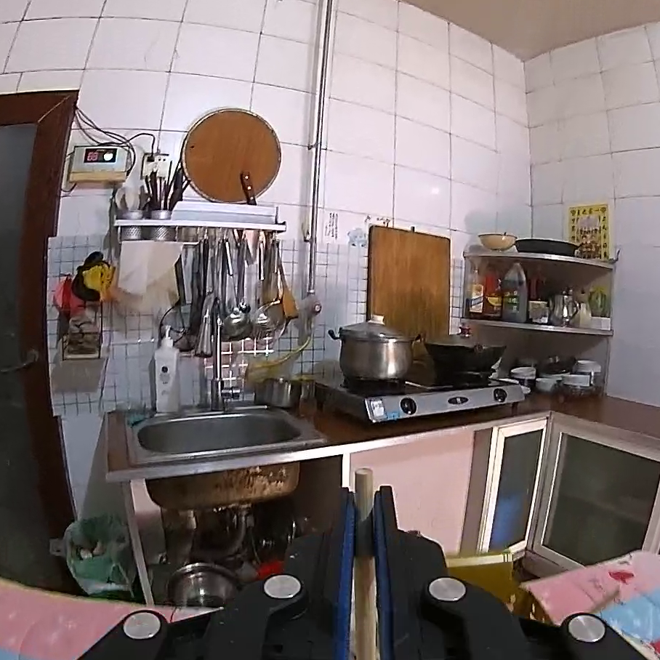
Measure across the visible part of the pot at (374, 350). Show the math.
Actual size ≈ 21.8 cm
Edge pixels: (373, 315), (373, 379)
Size in pixels = 379 − 315 = 64 px
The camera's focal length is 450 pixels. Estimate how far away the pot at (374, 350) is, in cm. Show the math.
Depth = focal length × actual size / size in pixels = 450 × 21.8 / 64 = 153.3 cm
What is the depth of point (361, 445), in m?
1.196
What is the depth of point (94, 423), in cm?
134.6
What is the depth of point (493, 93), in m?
2.021
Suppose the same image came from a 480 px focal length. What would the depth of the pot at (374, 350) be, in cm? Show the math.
Depth = focal length × actual size / size in pixels = 480 × 21.8 / 64 = 163.5 cm
